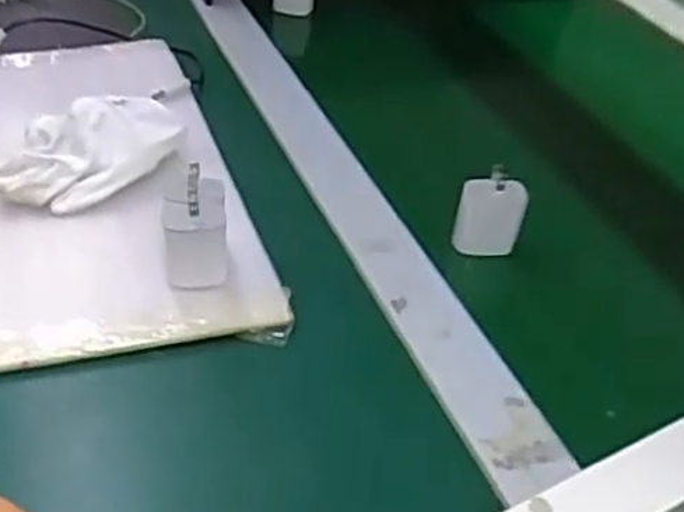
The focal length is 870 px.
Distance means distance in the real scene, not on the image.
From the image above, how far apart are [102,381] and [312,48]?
699mm

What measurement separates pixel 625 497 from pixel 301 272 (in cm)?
24.5

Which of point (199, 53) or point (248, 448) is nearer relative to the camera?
point (248, 448)

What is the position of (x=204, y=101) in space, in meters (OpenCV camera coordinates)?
(-0.124, -0.137, 0.782)

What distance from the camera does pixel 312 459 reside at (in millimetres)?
511

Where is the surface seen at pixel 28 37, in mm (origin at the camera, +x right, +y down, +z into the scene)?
(-286, -200, 779)

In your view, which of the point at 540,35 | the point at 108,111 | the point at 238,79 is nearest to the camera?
the point at 108,111

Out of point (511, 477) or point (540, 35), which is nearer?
point (511, 477)

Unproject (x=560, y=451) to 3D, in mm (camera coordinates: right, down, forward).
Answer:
(122, 112, 512)

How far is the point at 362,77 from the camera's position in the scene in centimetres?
108.3

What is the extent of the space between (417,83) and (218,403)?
62.8 cm

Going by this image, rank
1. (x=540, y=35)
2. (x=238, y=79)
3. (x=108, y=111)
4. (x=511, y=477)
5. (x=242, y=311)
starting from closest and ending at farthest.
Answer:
(x=511, y=477), (x=242, y=311), (x=108, y=111), (x=238, y=79), (x=540, y=35)

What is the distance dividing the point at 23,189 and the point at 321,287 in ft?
0.74

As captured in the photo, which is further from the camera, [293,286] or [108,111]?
[108,111]

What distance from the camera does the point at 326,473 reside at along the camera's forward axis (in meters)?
0.51

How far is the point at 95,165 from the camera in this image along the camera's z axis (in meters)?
0.62

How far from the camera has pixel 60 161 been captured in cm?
61.4

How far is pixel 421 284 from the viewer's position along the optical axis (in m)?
0.61

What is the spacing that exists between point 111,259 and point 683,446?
0.37 meters

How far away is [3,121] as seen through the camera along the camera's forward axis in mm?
717

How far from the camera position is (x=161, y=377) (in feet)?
1.72

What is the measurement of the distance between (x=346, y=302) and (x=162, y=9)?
0.47 meters

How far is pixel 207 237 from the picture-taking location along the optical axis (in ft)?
1.79
